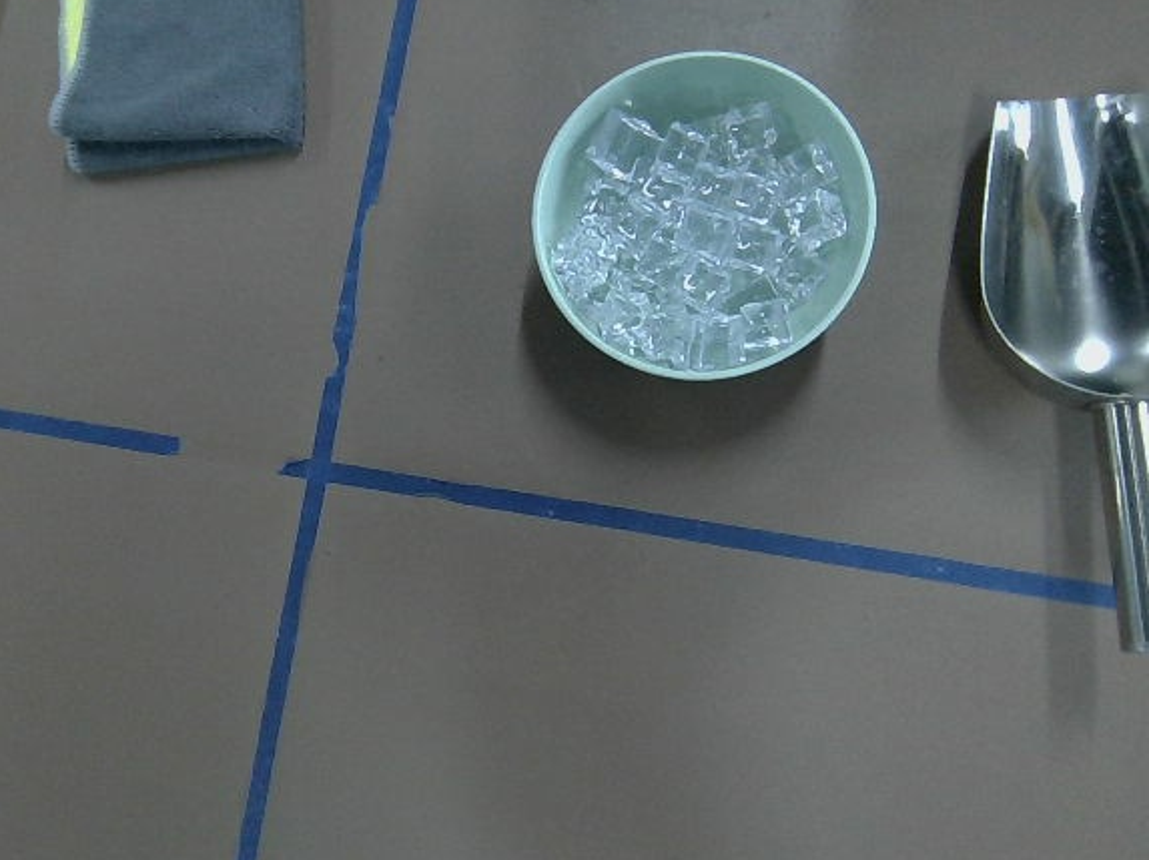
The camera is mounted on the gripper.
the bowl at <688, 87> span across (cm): 13.5
